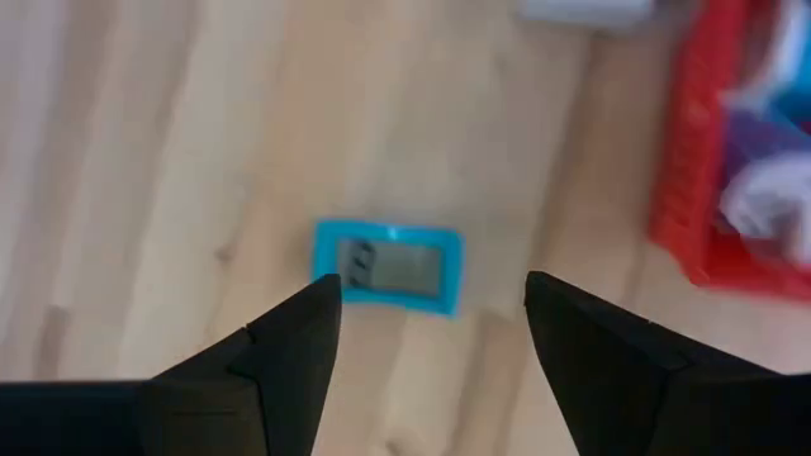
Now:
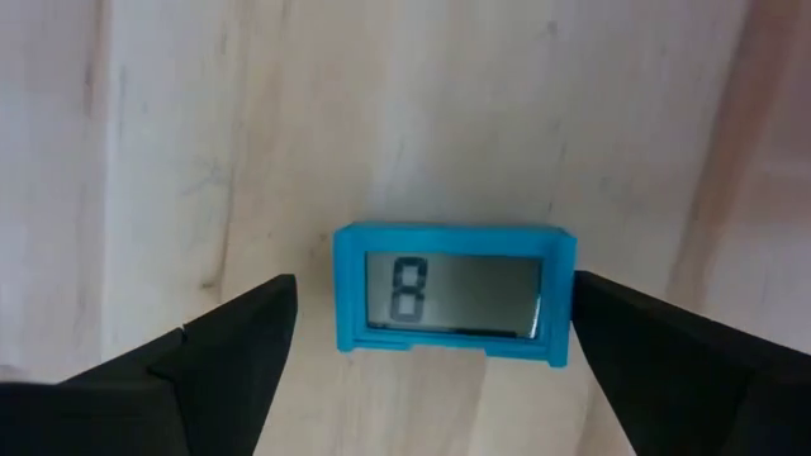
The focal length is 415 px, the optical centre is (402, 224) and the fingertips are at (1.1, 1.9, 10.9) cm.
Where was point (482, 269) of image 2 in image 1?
[407, 252]
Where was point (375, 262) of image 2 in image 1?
[342, 245]
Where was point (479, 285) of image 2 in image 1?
[405, 262]
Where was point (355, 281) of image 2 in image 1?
[328, 257]
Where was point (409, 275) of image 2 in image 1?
[363, 254]
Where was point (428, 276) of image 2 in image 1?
[374, 256]
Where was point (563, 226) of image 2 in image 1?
[456, 228]
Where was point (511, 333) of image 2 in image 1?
[422, 294]
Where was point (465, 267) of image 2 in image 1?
[396, 251]
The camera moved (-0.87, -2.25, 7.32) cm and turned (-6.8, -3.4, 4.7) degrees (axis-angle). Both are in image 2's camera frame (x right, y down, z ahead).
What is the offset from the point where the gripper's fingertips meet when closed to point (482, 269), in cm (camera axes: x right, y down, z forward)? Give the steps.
Match in image 1: (407, 252)
Lens distortion: small
Without the rotation = (407, 252) rotated by (6.8, 3.4, -4.7) degrees = (432, 201)
Parallax in y = 201 - 269 = -68 px
Pixels from centre = 201 - 224 = -23 px
Depth = (focal length × move down - pixels from centre × move ahead) / parallax = (415 × (-2.25) - (-23) × 7.32) / (-68) = (-933.75 - (-168.36)) / (-68) = -765.39 / (-68) = 11.3 cm
Right of the camera = (x - centre x) × depth / focal length = (482 - 402) × 11.3 / 415 = 2.2 cm
Down from the camera = (y - centre y) × depth / focal length = (269 - 224) × 11.3 / 415 = 1.2 cm
Offset = (right, down, depth) - fingertips = (2.2, 1.2, 11.3) - (1.1, 1.9, 10.9) = (1.1, -0.7, 0.4) cm
Between the fingers? maybe
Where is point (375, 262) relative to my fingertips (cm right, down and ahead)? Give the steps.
Match in image 1: (342, 245)
Lens distortion: small
Without the rotation = (342, 245) rotated by (6.8, 3.4, -4.7) degrees = (367, 200)
Parallax in y = 200 - 262 = -62 px
Pixels from centre = 200 - 224 = -24 px
Depth = (focal length × move down - pixels from centre × move ahead) / parallax = (415 × (-2.25) - (-24) × 7.32) / (-62) = (-933.75 - (-175.68)) / (-62) = -758.07 / (-62) = 12.2 cm
Right of the camera = (x - centre x) × depth / focal length = (375 - 402) × 12.2 / 415 = -0.8 cm
Down from the camera = (y - centre y) × depth / focal length = (262 - 224) × 12.2 / 415 = 1.1 cm
Offset = (right, down, depth) - fingertips = (-0.8, 1.1, 12.2) - (1.1, 1.9, 10.9) = (-1.9, -0.8, 1.3) cm
Between the fingers? maybe
